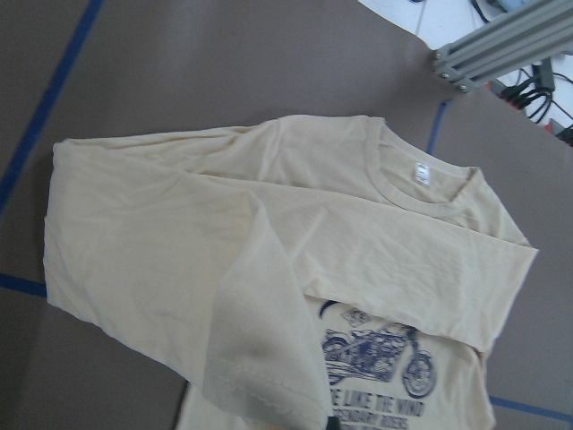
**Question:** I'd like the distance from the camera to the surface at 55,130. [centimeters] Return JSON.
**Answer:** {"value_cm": 34.1}

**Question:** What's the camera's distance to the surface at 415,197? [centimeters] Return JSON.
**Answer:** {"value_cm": 50.8}

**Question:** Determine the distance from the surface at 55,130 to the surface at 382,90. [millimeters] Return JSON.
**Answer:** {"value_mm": 350}

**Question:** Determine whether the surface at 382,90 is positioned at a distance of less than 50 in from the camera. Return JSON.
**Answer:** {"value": true}

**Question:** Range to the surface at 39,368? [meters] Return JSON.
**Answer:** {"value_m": 0.325}

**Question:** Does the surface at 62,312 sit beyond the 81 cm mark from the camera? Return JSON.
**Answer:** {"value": false}

